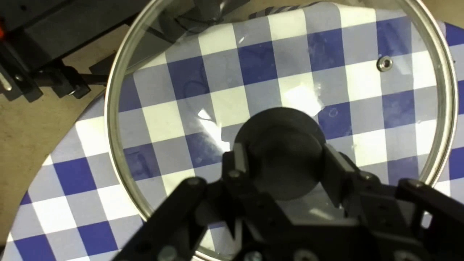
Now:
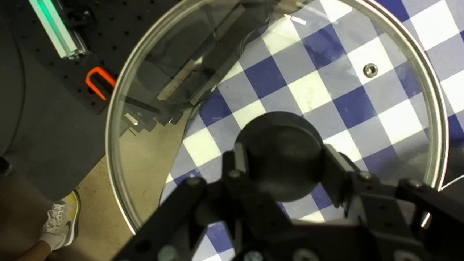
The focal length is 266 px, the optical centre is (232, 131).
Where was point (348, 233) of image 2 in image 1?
on the gripper
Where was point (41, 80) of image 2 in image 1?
out of view
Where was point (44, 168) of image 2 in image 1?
out of view
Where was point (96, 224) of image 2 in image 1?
out of view
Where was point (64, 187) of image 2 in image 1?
out of view
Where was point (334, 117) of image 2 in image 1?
hidden
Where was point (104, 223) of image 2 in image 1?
out of view
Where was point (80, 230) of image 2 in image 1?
out of view
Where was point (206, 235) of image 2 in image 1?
[78, 235]
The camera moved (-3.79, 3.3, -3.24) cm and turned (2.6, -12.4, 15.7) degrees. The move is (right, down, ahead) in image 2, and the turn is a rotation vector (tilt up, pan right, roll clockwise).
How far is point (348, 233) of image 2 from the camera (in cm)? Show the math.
In image 1: it moves with the camera, so can't triangulate
Estimated depth ≈ 9.3 cm
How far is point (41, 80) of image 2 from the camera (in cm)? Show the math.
In image 1: out of view, so can't triangulate
Estimated depth ≈ 37.7 cm
